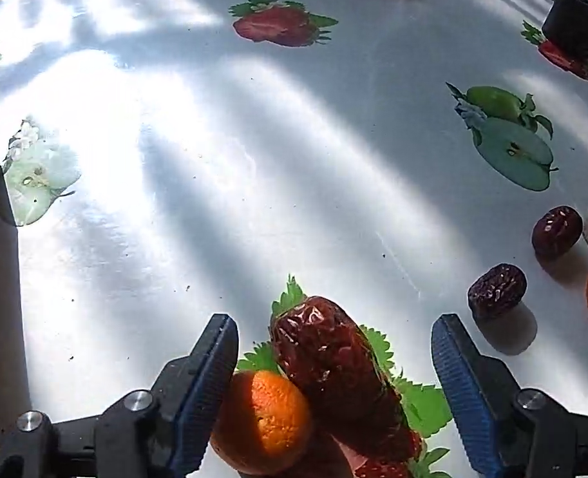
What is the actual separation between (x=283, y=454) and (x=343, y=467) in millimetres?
29

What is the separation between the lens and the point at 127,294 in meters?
0.144

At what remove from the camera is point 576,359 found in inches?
5.42

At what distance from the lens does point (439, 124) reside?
204 millimetres

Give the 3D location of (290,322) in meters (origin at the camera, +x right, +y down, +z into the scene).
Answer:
(-0.001, 0.026, 0.120)

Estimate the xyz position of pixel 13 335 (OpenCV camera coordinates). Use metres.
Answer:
(-0.117, 0.041, 0.130)

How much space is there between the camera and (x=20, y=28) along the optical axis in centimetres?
25.0

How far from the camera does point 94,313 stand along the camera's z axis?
139 millimetres

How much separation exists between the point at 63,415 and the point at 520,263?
202 millimetres

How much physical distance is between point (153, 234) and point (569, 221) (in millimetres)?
188

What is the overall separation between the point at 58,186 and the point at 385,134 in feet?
0.552

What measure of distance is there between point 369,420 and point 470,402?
5.6 centimetres

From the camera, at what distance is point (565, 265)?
0.162 meters

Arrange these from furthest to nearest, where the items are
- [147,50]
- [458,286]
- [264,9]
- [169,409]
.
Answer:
[264,9] > [147,50] > [458,286] > [169,409]

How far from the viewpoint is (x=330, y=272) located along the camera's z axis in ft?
0.508

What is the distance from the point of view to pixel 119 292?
0.145 metres

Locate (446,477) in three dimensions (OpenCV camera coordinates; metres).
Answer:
(0.052, 0.086, 0.115)

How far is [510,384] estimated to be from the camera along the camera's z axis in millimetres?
76

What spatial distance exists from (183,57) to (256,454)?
220 mm

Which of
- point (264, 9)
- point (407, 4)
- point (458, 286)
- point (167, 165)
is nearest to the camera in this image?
point (458, 286)

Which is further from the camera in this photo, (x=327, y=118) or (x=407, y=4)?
(x=407, y=4)

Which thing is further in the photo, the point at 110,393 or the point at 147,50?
the point at 147,50

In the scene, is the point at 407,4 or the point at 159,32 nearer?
the point at 159,32
